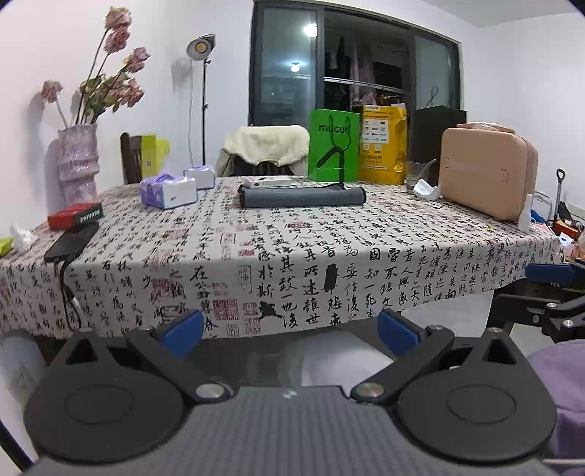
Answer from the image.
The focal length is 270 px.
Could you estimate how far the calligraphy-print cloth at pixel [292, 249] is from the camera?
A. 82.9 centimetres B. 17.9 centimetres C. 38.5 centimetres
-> C. 38.5 centimetres
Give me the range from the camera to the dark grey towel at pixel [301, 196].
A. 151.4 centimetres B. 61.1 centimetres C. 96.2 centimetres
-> B. 61.1 centimetres
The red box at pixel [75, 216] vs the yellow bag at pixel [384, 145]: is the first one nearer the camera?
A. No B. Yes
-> B. Yes
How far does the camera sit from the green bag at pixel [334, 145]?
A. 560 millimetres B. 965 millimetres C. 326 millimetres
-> B. 965 millimetres
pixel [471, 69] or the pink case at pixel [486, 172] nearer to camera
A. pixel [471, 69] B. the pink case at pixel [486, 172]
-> B. the pink case at pixel [486, 172]
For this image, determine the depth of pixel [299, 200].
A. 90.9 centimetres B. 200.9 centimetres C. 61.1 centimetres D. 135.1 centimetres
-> C. 61.1 centimetres
